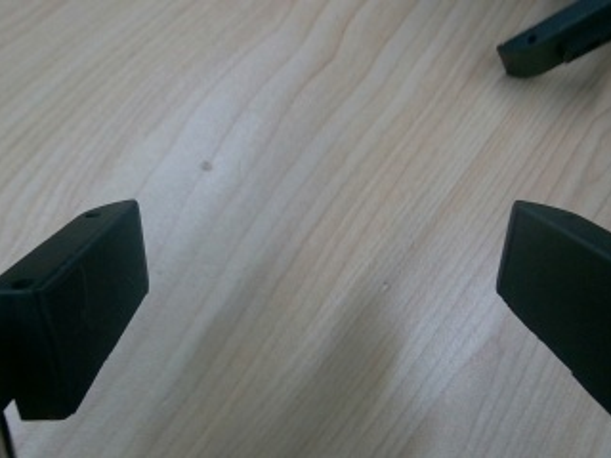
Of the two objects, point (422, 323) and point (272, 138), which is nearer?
point (422, 323)

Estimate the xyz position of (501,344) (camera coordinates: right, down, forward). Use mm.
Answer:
(63, 37, 134)

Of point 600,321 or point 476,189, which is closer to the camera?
point 600,321

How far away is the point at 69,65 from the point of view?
0.16m

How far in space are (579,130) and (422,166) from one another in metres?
0.07

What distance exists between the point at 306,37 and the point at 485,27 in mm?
83

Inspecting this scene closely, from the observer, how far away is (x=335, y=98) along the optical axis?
0.16 meters

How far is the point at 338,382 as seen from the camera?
12.5cm

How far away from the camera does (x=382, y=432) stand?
121 millimetres

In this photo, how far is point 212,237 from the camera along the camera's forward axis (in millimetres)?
138

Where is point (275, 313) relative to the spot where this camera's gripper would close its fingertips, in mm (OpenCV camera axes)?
(-16, 25, 19)

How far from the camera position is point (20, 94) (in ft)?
0.50

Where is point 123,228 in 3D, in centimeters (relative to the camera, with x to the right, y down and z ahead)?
(-3.8, 0.0, 8.6)

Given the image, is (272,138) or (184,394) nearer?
(184,394)

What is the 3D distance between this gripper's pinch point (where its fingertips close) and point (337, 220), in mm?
33

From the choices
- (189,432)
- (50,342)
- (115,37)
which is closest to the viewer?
(50,342)

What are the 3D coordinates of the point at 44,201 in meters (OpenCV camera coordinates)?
(-0.088, -0.009, 0.137)

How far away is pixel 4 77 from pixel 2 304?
0.447 feet

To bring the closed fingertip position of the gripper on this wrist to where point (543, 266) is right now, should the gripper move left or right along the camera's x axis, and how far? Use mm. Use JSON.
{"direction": "right", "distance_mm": 40}

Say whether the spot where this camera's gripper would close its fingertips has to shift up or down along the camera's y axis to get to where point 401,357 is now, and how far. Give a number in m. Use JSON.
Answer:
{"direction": "down", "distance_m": 0.038}

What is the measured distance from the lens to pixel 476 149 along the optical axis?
0.532ft

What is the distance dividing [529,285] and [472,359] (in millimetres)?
53

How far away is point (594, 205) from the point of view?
0.16 metres

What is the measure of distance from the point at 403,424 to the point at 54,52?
0.18 meters

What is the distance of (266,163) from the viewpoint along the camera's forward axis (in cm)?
15.0

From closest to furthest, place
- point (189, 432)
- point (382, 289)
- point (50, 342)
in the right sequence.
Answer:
point (50, 342)
point (189, 432)
point (382, 289)

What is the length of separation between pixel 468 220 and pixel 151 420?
12.2 centimetres
